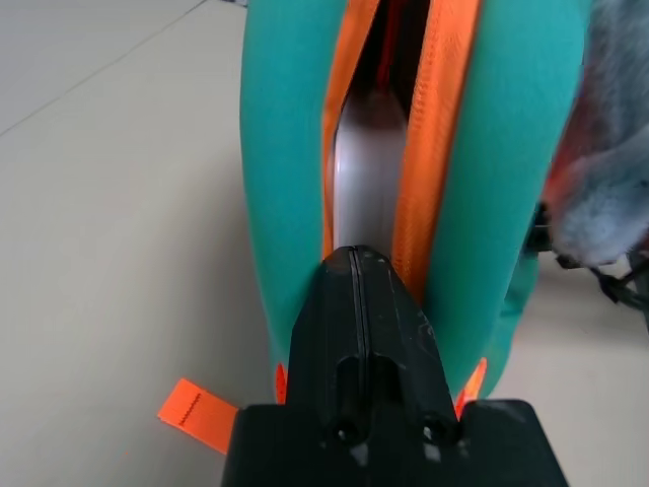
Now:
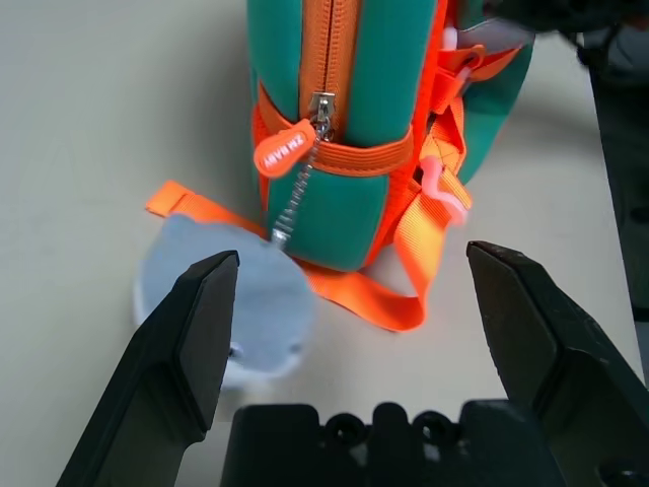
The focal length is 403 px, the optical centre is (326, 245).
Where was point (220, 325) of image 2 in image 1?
on the gripper
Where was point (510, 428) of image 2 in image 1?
on the gripper
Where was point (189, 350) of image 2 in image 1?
on the gripper
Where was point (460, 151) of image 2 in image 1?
[480, 368]
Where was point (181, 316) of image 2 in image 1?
on the gripper
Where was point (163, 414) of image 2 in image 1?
on the gripper
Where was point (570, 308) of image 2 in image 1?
on the gripper
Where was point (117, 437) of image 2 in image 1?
on the gripper
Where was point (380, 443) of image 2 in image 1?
on the gripper
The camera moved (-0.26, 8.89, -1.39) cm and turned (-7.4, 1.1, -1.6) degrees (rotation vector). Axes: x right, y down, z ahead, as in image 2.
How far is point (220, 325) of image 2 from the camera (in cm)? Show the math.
In image 1: it moves with the camera, so can't triangulate
Depth ≈ 10.5 cm
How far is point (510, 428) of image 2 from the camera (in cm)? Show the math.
In image 1: it moves with the camera, so can't triangulate
Depth ≈ 6.6 cm
